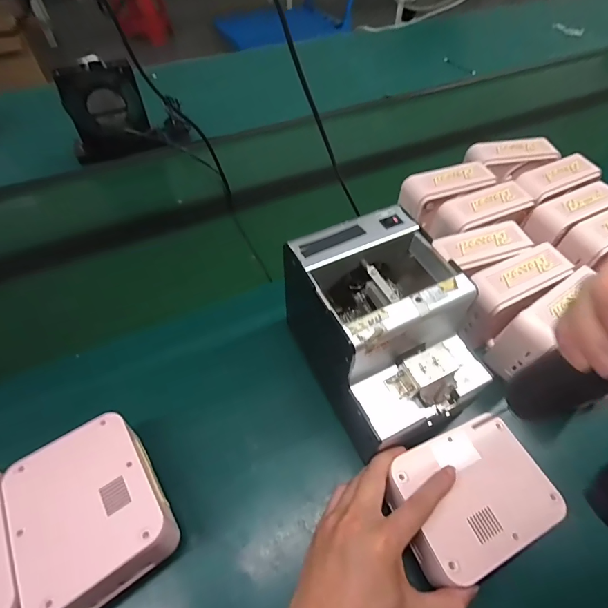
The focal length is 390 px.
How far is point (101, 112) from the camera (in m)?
0.656
